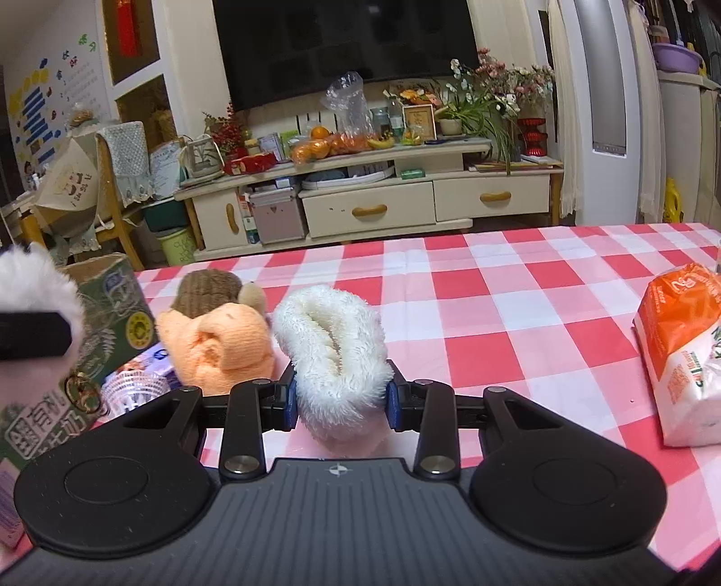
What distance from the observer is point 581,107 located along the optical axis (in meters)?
0.942

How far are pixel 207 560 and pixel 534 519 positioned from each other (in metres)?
0.054

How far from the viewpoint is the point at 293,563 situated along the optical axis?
0.132 ft

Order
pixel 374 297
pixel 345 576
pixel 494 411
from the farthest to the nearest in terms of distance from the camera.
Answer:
pixel 374 297
pixel 494 411
pixel 345 576

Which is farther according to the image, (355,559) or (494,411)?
(494,411)

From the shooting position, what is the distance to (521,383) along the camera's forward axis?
0.224 meters

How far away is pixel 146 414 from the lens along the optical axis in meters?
0.077

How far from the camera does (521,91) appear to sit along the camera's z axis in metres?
1.083

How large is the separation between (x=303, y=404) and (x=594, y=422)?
192mm

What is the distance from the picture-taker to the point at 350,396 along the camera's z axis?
11.5 centimetres

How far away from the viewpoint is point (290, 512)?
0.161 ft

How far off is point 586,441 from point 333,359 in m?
0.091

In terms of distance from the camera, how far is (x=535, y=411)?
82 mm

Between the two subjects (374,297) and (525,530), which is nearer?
(525,530)

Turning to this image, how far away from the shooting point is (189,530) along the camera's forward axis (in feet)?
0.140

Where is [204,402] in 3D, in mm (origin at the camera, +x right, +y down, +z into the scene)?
(-47, 28, 91)

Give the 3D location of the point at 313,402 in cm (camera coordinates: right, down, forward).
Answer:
(-1.7, 3.3, 11.7)

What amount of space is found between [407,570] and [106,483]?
5.8 cm

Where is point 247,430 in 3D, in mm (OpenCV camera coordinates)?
(-28, 29, 74)

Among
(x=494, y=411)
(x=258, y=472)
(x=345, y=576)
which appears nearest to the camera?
(x=345, y=576)

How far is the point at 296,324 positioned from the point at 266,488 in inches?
3.35

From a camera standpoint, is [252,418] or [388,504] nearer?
[388,504]

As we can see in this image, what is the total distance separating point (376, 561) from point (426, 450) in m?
0.031
